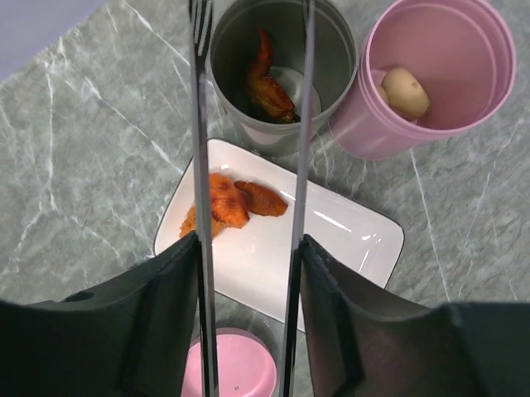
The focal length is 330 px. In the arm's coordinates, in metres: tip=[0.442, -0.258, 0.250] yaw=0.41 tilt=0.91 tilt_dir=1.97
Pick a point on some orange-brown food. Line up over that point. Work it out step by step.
Orange-brown food: at (266, 203)
Going straight down, the gripper lands at: (258, 222)
Offset right in the picture ≈ 0.008 m
Offset up in the picture ≈ 0.021 m
Picture right, in the arm's axes = (cos(yaw), sin(yaw)) = (cos(0.41), sin(0.41)) = (0.917, 0.399)
Picture up, in the arm's axes = (-sin(yaw), cos(yaw)) = (-0.399, 0.917)
Move = offset right × picture right + offset up × picture up = 0.008 × (0.917, 0.399) + 0.021 × (-0.399, 0.917) = (-0.001, 0.022) m
Target = tip + move = (0.442, -0.258) + (-0.001, 0.022) = (0.441, -0.236) m
Distance to move = √((-0.001)² + 0.022²) = 0.022 m
Lined up to begin with (within 0.02 m)? 0.022 ≥ 0.02, so no
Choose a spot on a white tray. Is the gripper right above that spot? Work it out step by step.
White tray: at (361, 237)
Going straight down, the gripper lands at: (258, 222)
Offset right in the picture ≈ 0.119 m
Offset up in the picture ≈ -0.017 m
Picture right, in the arm's axes = (cos(yaw), sin(yaw)) = (cos(0.41), sin(0.41)) = (0.917, 0.399)
Picture up, in the arm's axes = (-sin(yaw), cos(yaw)) = (-0.399, 0.917)
Move = offset right × picture right + offset up × picture up = 0.119 × (0.917, 0.399) + (-0.017) × (-0.399, 0.917) = (0.116, 0.032) m
Target = tip + move = (0.442, -0.258) + (0.116, 0.032) = (0.558, -0.226) m
Distance to move = √(0.116² + 0.032²) = 0.120 m
Lined up (within 0.02 m)? 0.120 ≥ 0.02, so no
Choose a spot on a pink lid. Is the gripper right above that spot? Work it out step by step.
Pink lid: at (247, 368)
Going straight down, the gripper lands at: (258, 222)
Offset right in the picture ≈ -0.012 m
Offset up in the picture ≈ -0.173 m
Picture right, in the arm's axes = (cos(yaw), sin(yaw)) = (cos(0.41), sin(0.41)) = (0.917, 0.399)
Picture up, in the arm's axes = (-sin(yaw), cos(yaw)) = (-0.399, 0.917)
Move = offset right × picture right + offset up × picture up = -0.012 × (0.917, 0.399) + (-0.173) × (-0.399, 0.917) = (0.058, -0.163) m
Target = tip + move = (0.442, -0.258) + (0.058, -0.163) = (0.500, -0.421) m
Distance to move = √(0.058² + (-0.163)²) = 0.173 m
Lined up (within 0.02 m)? 0.173 ≥ 0.02, so no
